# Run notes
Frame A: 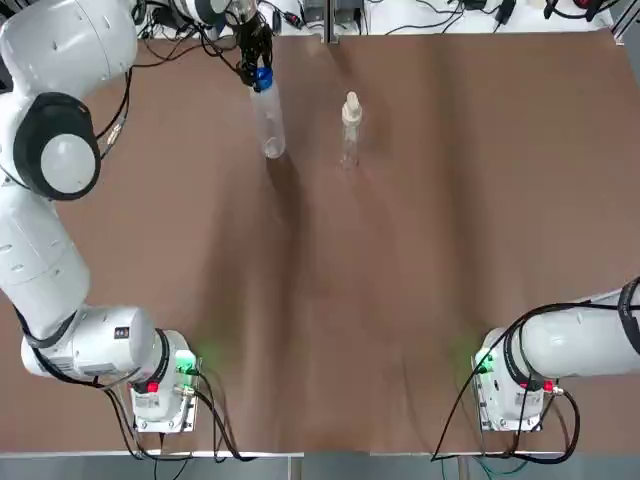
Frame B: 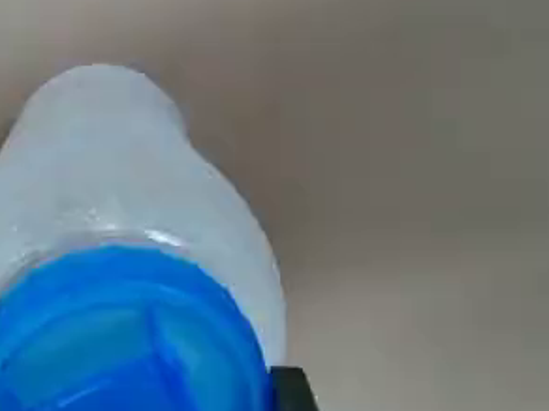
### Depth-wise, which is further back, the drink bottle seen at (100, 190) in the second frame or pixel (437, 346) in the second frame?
pixel (437, 346) in the second frame

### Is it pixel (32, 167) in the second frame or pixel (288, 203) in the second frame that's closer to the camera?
pixel (32, 167) in the second frame

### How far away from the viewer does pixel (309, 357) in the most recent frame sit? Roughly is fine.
45 cm

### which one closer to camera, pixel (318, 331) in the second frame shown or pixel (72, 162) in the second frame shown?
pixel (72, 162) in the second frame shown

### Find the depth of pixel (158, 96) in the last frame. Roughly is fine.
36 cm

